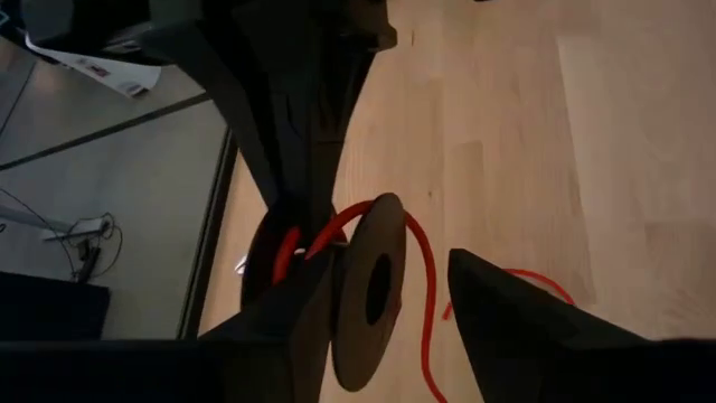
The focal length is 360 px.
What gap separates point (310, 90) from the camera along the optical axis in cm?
10.3

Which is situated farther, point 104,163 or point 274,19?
point 104,163

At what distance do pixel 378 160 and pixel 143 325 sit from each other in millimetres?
1739

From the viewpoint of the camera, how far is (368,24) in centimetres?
10.9

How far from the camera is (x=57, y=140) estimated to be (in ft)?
9.485

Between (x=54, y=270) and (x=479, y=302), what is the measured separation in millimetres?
2903

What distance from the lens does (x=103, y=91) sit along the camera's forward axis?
2.828m

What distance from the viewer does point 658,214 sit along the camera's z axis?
30.3 cm

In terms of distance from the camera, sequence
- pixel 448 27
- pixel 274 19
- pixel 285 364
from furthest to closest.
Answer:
pixel 448 27
pixel 274 19
pixel 285 364

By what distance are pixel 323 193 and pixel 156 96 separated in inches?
108.90

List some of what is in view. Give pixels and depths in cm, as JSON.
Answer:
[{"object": "dark round disc", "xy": [367, 289], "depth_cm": 12.2}]

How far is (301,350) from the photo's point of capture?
0.073m

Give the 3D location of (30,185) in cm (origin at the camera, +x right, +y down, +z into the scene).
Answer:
(-260.1, -15.3, 282.9)

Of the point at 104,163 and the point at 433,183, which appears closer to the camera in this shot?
the point at 433,183

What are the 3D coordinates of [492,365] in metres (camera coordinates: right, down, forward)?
(0.029, 0.036, 0.080)

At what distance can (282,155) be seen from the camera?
11.3 cm

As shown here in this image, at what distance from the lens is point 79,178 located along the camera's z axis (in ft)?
8.184

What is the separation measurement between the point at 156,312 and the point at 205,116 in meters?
1.079
